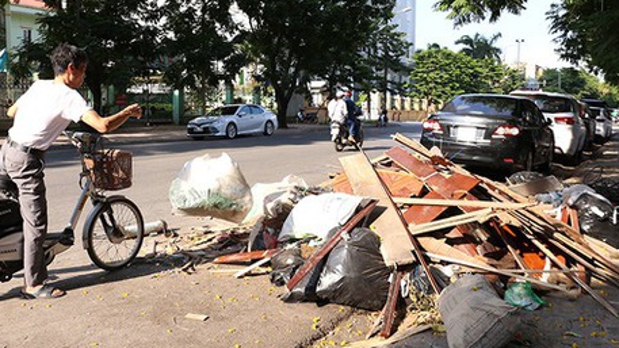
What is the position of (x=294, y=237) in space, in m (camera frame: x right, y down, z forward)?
(-0.13, 0.55, 5.10)

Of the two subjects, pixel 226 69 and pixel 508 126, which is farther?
pixel 226 69

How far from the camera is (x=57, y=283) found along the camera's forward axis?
15.5ft

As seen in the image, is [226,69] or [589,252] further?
[226,69]

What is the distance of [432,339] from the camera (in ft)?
12.5

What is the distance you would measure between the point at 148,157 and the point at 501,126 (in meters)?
8.99

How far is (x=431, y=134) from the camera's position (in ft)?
35.5

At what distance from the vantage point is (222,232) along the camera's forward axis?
6.36 metres

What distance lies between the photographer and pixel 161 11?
2609cm

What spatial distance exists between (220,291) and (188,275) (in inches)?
20.5

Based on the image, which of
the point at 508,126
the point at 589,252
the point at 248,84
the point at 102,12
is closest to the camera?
the point at 589,252

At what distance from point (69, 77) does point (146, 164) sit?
929cm

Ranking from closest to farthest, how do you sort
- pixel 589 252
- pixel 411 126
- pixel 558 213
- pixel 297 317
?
1. pixel 297 317
2. pixel 589 252
3. pixel 558 213
4. pixel 411 126

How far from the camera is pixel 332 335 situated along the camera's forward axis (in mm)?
4007

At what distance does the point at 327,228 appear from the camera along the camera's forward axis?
4955 millimetres

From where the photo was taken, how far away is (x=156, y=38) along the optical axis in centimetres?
2603

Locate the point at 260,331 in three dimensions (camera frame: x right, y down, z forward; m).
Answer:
(-0.33, 1.05, 3.92)

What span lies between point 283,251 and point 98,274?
1648 mm

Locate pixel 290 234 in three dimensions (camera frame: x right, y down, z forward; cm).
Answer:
(-17, 53, 513)

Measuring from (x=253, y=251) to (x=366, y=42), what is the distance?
1380 inches

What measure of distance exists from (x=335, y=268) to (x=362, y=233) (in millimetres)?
390

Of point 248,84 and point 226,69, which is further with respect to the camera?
point 248,84

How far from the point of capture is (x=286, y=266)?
187 inches
